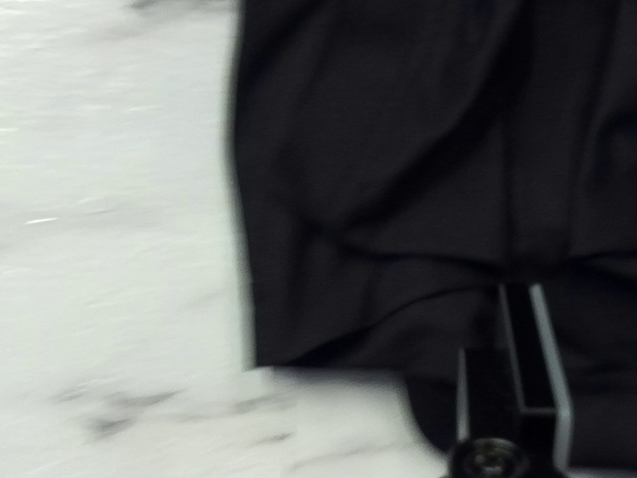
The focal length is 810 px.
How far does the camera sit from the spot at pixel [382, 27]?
Roughly 33.0 cm.
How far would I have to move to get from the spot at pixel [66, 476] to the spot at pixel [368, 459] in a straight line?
roughly 12.9 cm
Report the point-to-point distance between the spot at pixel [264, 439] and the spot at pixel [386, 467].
About 5.6 cm apart.
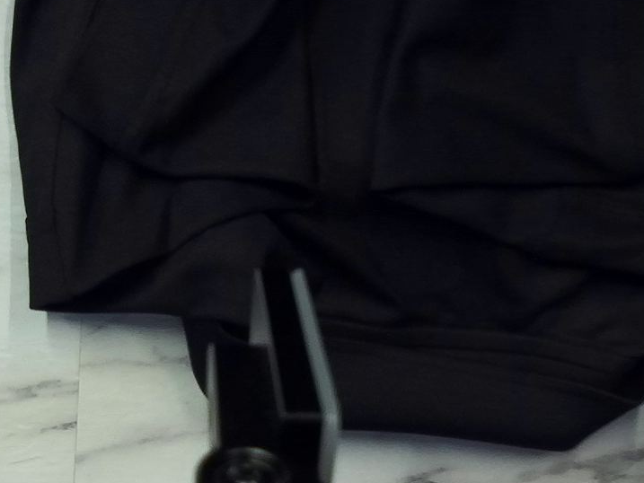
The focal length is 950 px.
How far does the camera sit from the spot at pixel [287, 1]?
Roughly 36.7 cm.
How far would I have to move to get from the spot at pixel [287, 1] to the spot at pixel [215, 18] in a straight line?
roughly 2.8 cm
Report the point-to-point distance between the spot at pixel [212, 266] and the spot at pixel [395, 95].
About 10.0 cm apart.
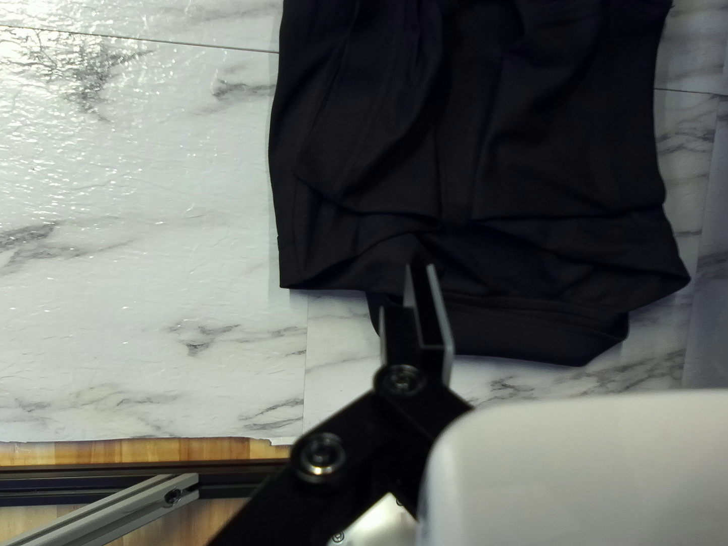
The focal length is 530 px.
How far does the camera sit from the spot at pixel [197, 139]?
Roughly 35.7 cm.
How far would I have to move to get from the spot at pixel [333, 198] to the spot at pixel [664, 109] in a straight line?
roughly 26.4 cm
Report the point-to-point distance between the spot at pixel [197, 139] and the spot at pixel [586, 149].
About 27.2 cm apart.
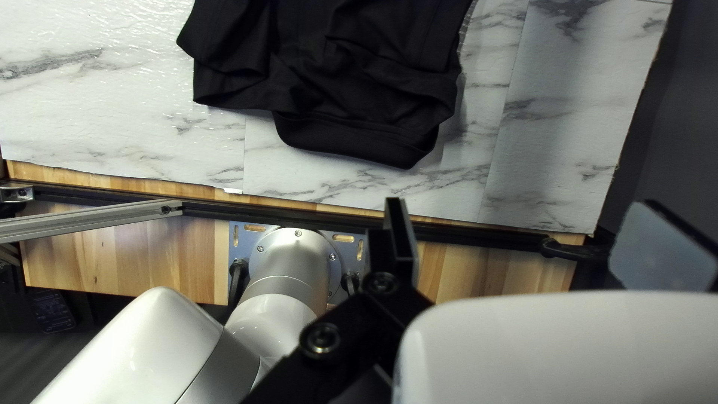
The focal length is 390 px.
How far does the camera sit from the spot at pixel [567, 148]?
Roughly 48.5 cm.
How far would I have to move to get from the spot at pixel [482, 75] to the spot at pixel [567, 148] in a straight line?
roughly 14.1 cm
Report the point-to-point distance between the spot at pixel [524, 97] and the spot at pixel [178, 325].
About 43.5 cm apart.
